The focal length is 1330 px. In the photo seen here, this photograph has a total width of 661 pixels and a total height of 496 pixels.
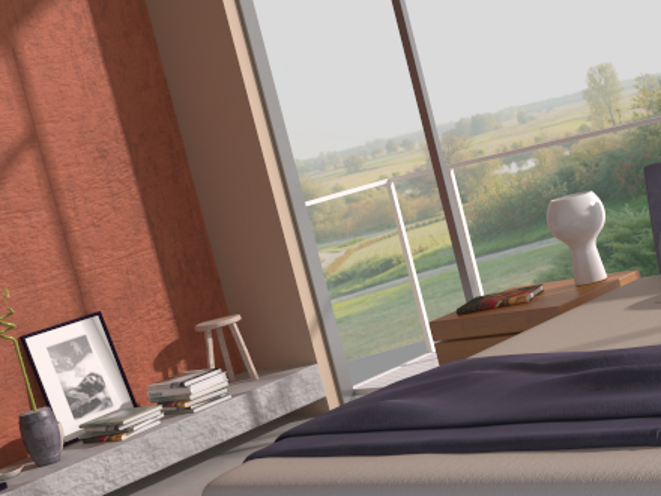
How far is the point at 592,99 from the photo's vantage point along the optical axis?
24241 mm

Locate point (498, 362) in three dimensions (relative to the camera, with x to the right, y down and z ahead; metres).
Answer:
(0.47, 0.32, 3.71)

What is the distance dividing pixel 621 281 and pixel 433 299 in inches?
753

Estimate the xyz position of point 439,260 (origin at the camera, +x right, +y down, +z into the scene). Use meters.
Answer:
(1.98, 0.23, 24.07)

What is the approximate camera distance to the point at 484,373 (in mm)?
3583

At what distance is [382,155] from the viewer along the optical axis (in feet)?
78.4

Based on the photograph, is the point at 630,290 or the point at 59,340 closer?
the point at 630,290

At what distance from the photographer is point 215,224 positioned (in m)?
7.14

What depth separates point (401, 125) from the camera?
78.5 ft

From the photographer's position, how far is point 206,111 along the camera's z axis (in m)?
6.99

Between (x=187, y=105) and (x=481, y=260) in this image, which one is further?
(x=481, y=260)

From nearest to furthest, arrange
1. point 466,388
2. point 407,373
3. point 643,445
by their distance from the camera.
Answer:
point 643,445, point 466,388, point 407,373

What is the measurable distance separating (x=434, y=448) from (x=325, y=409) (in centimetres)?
390

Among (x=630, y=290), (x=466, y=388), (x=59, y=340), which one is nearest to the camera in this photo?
(x=466, y=388)

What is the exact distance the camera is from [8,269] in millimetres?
6334

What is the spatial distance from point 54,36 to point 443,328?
9.03 ft

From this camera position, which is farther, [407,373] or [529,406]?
[407,373]

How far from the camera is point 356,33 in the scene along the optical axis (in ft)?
77.9

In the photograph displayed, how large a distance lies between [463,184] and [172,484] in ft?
60.1

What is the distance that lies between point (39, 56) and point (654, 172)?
3199mm

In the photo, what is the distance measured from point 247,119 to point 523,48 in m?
18.0

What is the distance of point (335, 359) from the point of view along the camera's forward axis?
689 centimetres

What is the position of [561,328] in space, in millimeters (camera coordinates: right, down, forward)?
(735, 256, 4206)
